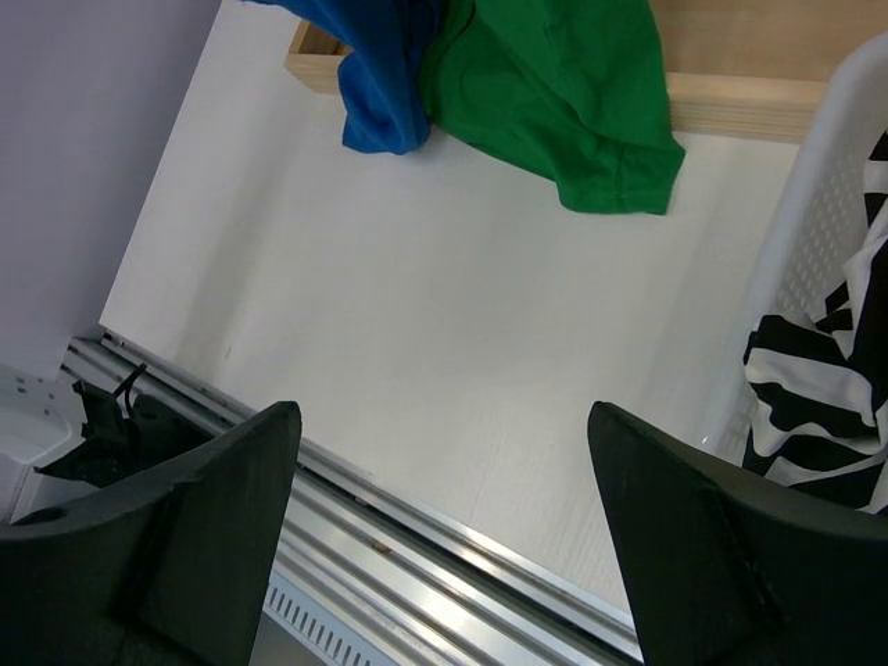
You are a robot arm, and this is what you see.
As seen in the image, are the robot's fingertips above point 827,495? Yes.
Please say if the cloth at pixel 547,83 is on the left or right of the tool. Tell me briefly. The cloth at pixel 547,83 lies to the gripper's right.
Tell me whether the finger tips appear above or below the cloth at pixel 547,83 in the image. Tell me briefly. In the image, the finger tips are below the cloth at pixel 547,83.
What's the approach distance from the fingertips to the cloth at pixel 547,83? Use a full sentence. In the gripper's forward direction, the gap from the tips to the cloth at pixel 547,83 measures 0.304 m.
